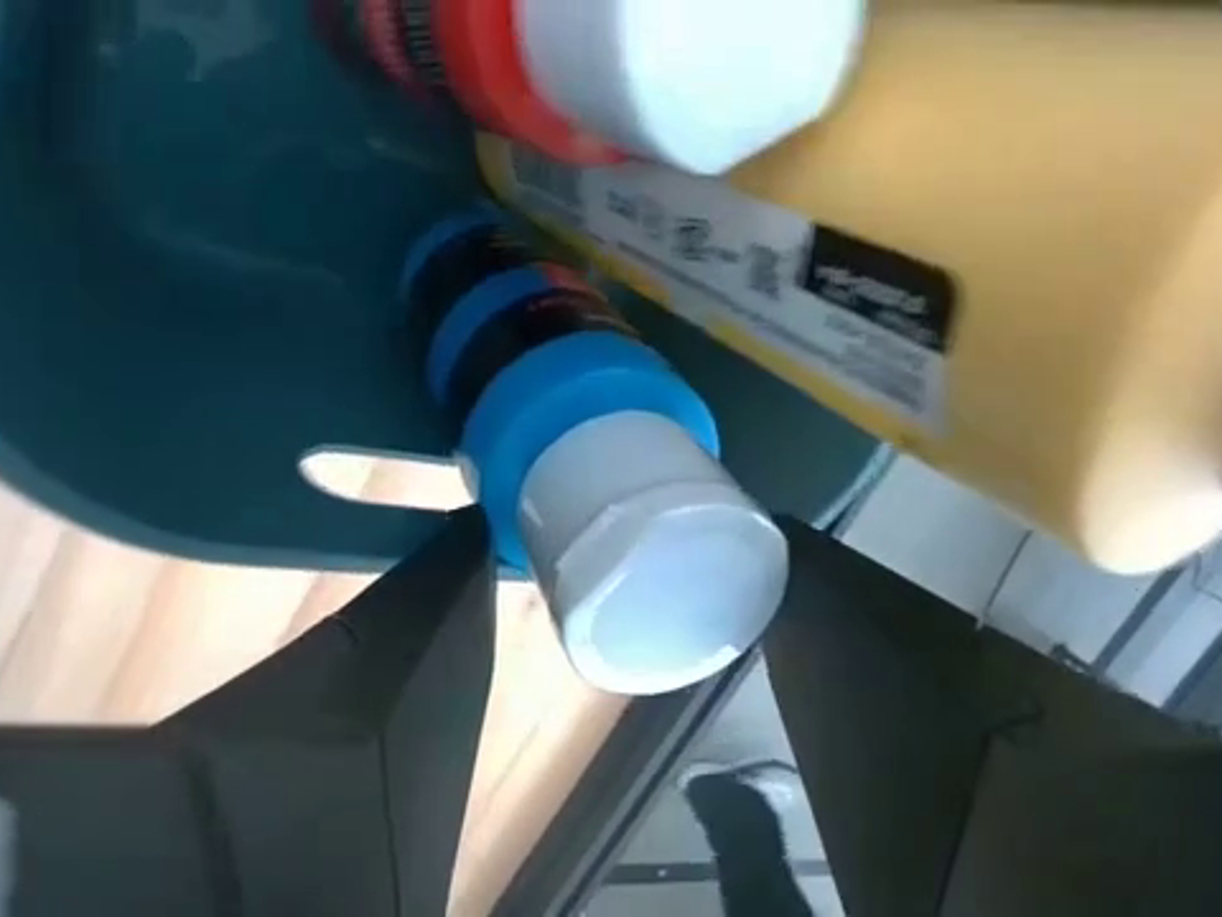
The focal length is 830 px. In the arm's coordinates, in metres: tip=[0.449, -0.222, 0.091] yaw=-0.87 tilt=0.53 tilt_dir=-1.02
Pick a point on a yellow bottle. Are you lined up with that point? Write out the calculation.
Yellow bottle: pixel (1045, 258)
Going straight down, the gripper lands at: (641, 603)
Gap right in the picture ≈ 0.019 m
Gap up in the picture ≈ 0.048 m
Picture right, in the arm's axes = (cos(yaw), sin(yaw)) = (cos(-0.87), sin(-0.87)) = (0.645, -0.764)
Picture up, in the arm's axes = (-sin(yaw), cos(yaw)) = (0.764, 0.645)
Move = gap right × picture right + gap up × picture up = 0.019 × (0.645, -0.764) + 0.048 × (0.764, 0.645) = (0.049, 0.016) m
Target = tip + move = (0.449, -0.222) + (0.049, 0.016) = (0.498, -0.206) m
Distance to move = √(0.049² + 0.016²) = 0.052 m
Lined up (within 0.02 m)? 0.052 ≥ 0.02, so no
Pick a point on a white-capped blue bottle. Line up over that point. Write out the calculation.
White-capped blue bottle: pixel (627, 520)
Going straight down, the gripper lands at: (641, 603)
Gap right in the picture ≈ -0.013 m
Gap up in the picture ≈ 0.022 m
Picture right, in the arm's axes = (cos(yaw), sin(yaw)) = (cos(-0.87), sin(-0.87)) = (0.645, -0.764)
Picture up, in the arm's axes = (-sin(yaw), cos(yaw)) = (0.764, 0.645)
Move = gap right × picture right + gap up × picture up = -0.013 × (0.645, -0.764) + 0.022 × (0.764, 0.645) = (0.008, 0.024) m
Target = tip + move = (0.449, -0.222) + (0.008, 0.024) = (0.457, -0.198) m
Distance to move = √(0.008² + 0.024²) = 0.025 m
Already lined up (within 0.02 m)? 0.025 ≥ 0.02, so no
